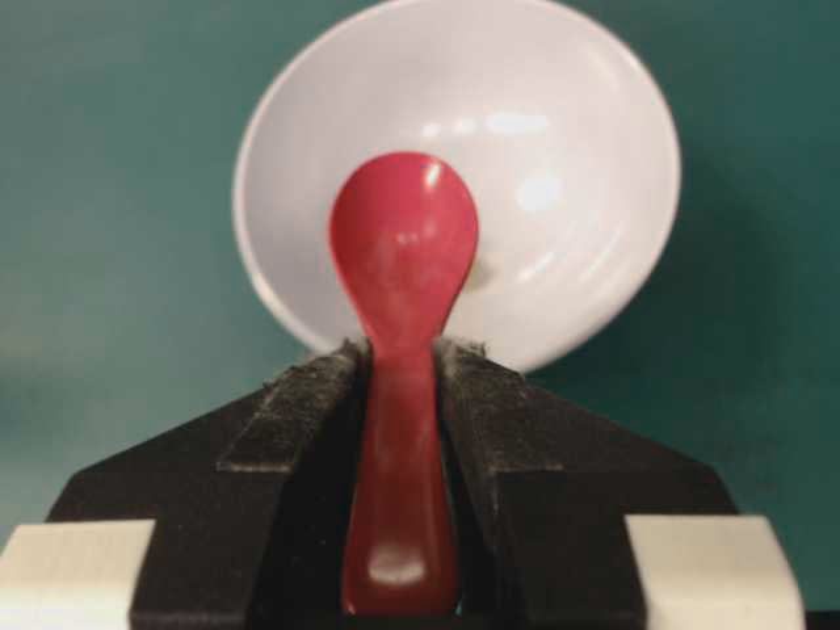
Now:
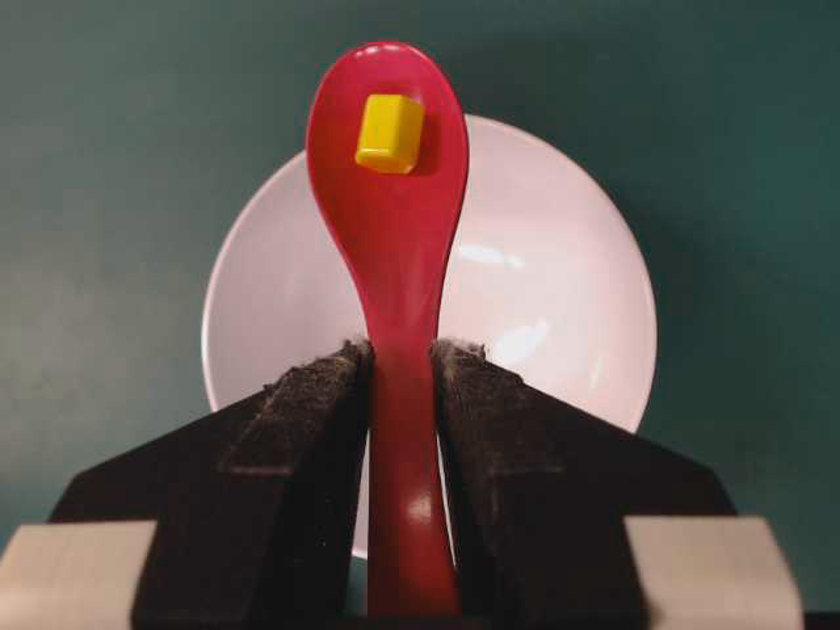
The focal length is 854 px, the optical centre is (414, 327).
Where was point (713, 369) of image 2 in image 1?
[721, 272]
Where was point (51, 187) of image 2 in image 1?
[104, 95]
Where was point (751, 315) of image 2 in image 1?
[759, 226]
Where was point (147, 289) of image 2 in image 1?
[180, 183]
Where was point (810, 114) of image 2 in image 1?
[813, 60]
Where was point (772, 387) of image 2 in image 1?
[780, 291]
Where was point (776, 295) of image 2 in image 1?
[783, 209]
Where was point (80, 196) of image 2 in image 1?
[130, 103]
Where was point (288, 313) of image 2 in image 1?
[313, 179]
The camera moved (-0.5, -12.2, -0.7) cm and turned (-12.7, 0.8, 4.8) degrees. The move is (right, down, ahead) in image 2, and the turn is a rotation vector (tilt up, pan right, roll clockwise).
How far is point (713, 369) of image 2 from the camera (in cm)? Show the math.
In image 1: (721, 272)
Lens distortion: small
Without the rotation = (721, 272) rotated by (12.7, -0.8, -4.8) degrees = (707, 50)
Shift in y = 50 − 369 = -319 px
Pixels from centre = 50 − 327 = -277 px
Depth = (focal length × move down − pixels from centre × move ahead) / shift = (854 × (-12.2) − (-277) × (-0.7)) / (-319) = (-10418.8 − 193.9) / (-319) = -10612.7 / (-319) = 33.3 cm
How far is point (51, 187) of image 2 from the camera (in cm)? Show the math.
In image 1: (104, 95)
Lens distortion: small
Without the rotation = (104, 95) rotated by (12.7, -0.8, -4.8) degrees = (34, -96)
Shift in y = -96 − 187 = -283 px
Pixels from centre = -96 − 327 = -423 px
Depth = (focal length × move down − pixels from centre × move ahead) / shift = (854 × (-12.2) − (-423) × (-0.7)) / (-283) = (-10418.8 − 296.1) / (-283) = -10714.9 / (-283) = 37.9 cm
